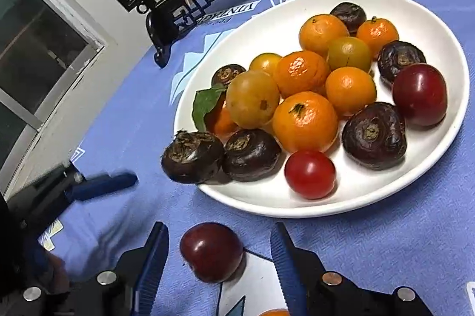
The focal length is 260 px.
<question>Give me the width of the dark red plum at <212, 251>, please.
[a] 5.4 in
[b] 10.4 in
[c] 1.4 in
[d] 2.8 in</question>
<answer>c</answer>
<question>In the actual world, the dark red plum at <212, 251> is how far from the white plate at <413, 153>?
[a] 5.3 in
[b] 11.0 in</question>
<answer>a</answer>
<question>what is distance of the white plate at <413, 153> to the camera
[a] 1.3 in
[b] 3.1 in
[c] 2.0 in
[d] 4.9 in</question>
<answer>d</answer>
